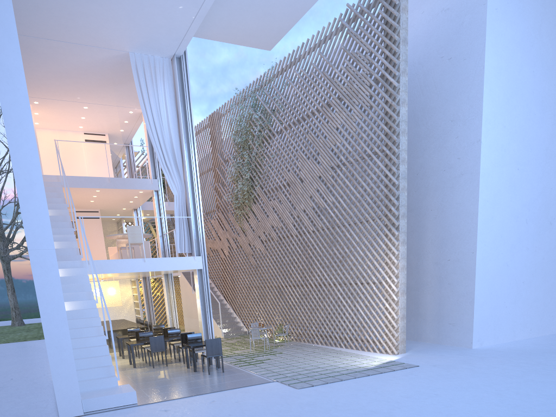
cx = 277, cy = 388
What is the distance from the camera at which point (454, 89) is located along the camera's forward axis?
5466 mm

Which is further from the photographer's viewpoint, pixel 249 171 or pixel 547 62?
pixel 249 171

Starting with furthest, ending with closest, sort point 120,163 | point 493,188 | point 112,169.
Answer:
point 120,163
point 112,169
point 493,188

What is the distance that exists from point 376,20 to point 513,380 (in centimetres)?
430

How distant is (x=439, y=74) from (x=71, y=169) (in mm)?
6072

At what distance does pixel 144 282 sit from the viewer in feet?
30.5

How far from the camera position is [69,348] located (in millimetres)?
3727

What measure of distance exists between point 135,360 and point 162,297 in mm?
6277

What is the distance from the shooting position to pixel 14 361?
24.0 feet

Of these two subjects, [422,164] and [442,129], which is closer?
[442,129]

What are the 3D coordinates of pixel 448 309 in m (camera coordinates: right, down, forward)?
(2.33, -1.07, 6.10)

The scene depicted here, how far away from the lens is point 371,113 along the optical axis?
5.32 metres

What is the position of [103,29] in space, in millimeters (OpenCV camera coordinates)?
(-1858, -3827, 4769)

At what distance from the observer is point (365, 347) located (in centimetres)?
616

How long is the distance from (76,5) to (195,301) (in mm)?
5257

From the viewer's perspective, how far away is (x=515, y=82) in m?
5.34

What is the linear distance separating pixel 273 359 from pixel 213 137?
535 cm

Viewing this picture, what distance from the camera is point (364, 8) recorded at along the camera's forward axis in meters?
5.13

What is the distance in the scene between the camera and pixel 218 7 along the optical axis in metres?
4.88

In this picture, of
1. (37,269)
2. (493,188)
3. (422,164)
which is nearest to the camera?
(37,269)

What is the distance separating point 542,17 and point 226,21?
3767 mm

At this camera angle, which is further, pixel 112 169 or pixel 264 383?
pixel 112 169

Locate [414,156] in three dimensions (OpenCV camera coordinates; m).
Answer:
(1.89, -3.21, 6.19)
